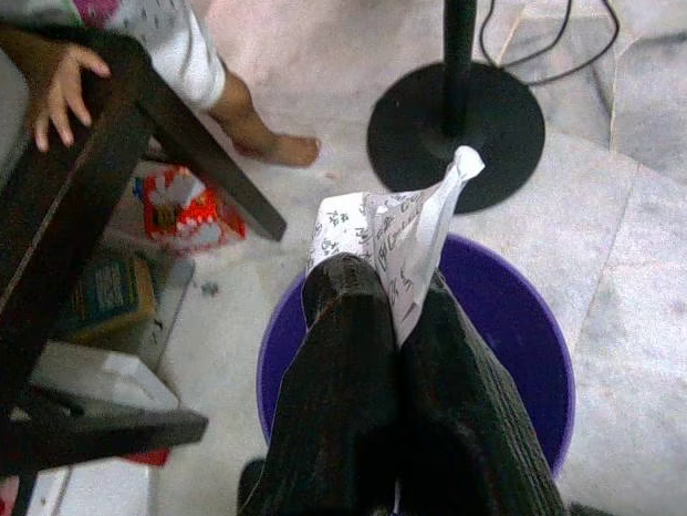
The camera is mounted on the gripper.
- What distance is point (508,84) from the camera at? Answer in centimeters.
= 76.0
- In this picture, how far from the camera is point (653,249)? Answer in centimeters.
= 67.1
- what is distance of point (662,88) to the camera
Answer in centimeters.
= 73.2
